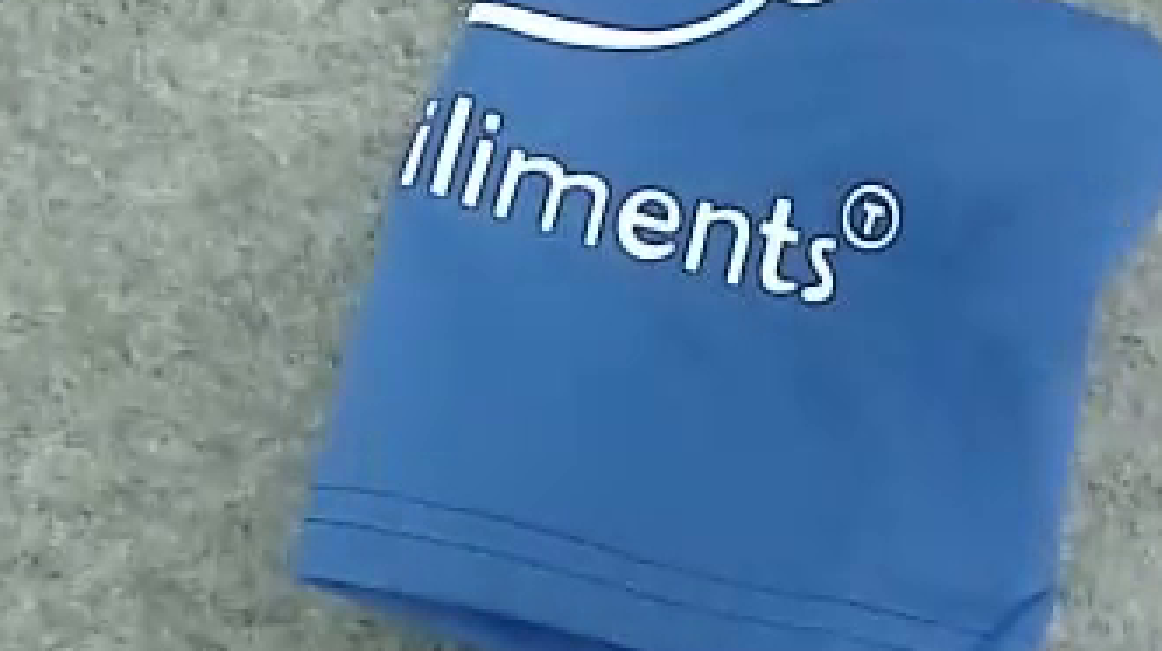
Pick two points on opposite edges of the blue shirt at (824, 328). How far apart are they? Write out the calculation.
Real size: about 13.2 cm
Edges: (402, 169), (1077, 423)
Size in pixels = sqrt((1077 - 402)^2 + (423 - 169)^2) = 721 px
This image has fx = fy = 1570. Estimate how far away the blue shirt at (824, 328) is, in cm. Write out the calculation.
Depth = focal length * real size / size in pixels = 1570 * 13.2 / 721 = 28.7 cm
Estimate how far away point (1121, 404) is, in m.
0.336
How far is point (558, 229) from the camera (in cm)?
27.9
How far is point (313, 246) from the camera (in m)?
0.290
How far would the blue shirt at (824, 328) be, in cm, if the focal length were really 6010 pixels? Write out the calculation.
Depth = focal length * real size / size in pixels = 6010 * 13.2 / 721 = 110.0 cm
